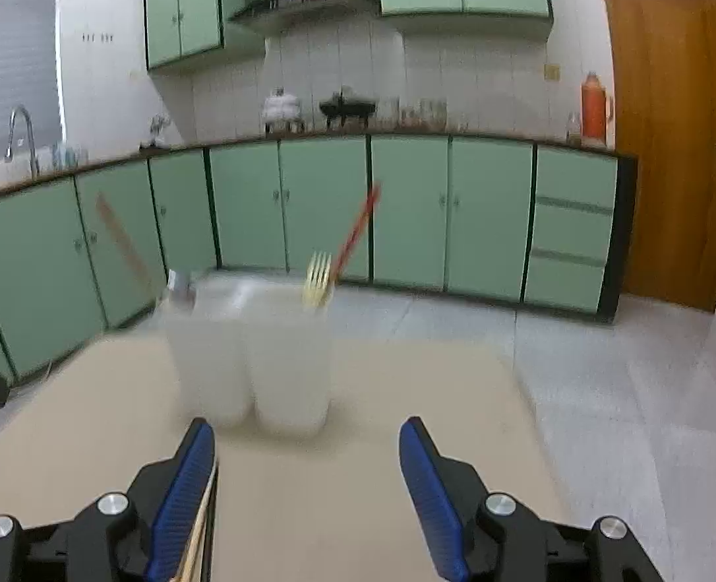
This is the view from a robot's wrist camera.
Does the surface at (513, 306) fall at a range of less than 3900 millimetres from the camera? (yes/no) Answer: Yes.
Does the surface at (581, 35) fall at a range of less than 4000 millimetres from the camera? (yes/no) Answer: Yes.
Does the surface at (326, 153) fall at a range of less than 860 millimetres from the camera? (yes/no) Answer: No.
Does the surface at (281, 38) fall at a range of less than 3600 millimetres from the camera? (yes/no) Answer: Yes.
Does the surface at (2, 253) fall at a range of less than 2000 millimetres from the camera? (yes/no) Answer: Yes.
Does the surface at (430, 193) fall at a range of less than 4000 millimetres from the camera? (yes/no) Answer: Yes.
